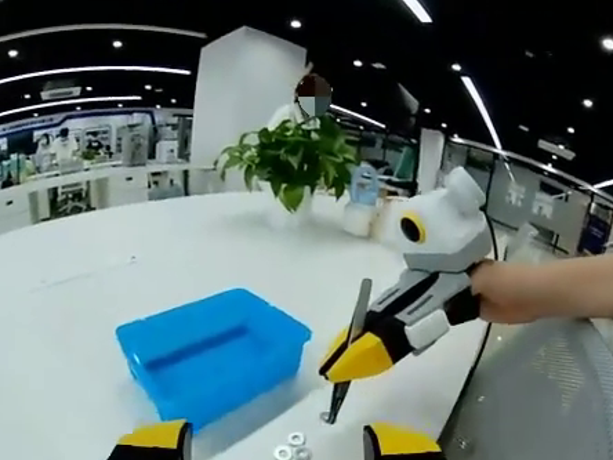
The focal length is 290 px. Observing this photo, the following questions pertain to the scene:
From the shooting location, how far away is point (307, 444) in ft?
0.654

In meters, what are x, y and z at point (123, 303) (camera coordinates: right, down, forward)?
(-0.272, 0.100, 0.362)

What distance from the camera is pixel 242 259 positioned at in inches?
22.82

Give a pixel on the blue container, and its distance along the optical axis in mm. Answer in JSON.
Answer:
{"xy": [216, 354], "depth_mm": 292}

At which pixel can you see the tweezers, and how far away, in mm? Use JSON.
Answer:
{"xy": [361, 305], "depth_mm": 219}

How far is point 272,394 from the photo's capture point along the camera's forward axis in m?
0.252

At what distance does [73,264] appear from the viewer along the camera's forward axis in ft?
1.496

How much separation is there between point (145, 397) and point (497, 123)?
5.325 metres

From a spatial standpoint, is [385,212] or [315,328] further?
[385,212]

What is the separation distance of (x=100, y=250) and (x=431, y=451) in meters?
0.690

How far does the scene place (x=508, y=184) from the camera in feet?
14.741

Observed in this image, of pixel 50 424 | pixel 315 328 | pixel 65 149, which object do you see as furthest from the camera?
pixel 65 149

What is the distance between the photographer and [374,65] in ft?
11.785

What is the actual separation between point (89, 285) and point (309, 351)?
391 mm

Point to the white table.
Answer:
(2, 368)

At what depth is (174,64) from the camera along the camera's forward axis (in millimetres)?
3878

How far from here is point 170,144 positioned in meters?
3.083

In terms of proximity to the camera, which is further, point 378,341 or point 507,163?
point 507,163

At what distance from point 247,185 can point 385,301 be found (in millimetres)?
668

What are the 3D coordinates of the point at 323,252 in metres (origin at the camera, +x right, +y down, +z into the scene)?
(0.041, 0.052, 0.683)
